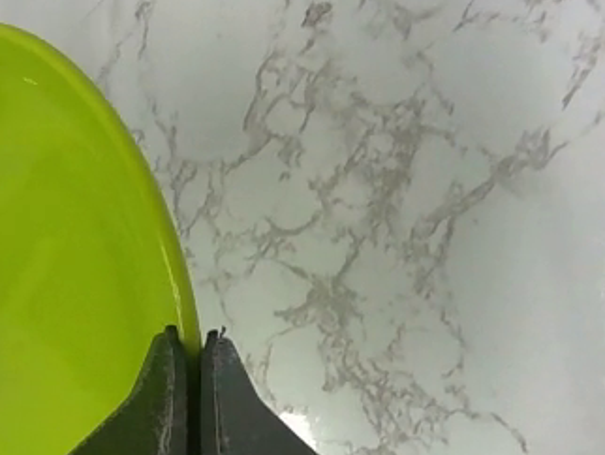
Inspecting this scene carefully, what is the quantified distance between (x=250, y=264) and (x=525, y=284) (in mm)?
103

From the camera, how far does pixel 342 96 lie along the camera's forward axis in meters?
0.289

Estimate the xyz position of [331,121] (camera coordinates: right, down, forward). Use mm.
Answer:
(11, -41, 290)

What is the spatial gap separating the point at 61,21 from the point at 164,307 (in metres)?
0.230

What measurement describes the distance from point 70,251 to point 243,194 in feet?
0.412

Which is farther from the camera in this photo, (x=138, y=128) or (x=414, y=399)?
(x=138, y=128)

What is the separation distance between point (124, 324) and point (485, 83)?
0.165 m

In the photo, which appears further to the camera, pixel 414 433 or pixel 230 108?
pixel 230 108

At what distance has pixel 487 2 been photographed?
0.900 feet

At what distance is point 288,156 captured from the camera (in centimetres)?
29.5

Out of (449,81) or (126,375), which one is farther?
(449,81)

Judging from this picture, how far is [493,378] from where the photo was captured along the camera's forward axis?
0.270m

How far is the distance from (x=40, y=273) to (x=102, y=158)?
0.157 ft

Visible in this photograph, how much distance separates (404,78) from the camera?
11.13 inches

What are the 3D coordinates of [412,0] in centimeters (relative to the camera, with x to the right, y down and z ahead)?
(4.0, -8.4, 28.2)

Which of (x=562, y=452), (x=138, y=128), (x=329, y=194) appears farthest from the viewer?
(x=138, y=128)

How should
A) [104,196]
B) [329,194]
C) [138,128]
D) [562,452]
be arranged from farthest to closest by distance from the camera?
[138,128]
[329,194]
[562,452]
[104,196]

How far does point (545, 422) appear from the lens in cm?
26.4

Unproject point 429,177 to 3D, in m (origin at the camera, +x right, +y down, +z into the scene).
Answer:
(0.046, -0.018, 0.278)

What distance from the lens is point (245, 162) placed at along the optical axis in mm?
301

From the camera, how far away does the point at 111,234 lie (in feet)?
0.559

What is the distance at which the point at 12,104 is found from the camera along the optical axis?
182 millimetres

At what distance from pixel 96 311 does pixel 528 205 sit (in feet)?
0.524
